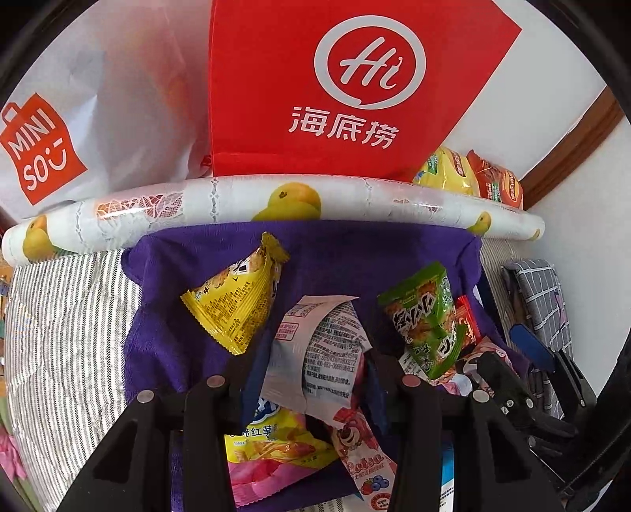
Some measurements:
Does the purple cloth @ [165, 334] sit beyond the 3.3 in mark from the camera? yes
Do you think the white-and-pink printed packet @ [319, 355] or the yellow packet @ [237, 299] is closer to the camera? the white-and-pink printed packet
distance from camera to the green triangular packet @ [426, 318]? 6.3 in
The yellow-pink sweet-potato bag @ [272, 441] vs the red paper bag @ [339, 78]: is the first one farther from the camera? no
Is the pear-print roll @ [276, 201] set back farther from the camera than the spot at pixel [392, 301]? no
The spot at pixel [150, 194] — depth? 5.5 in
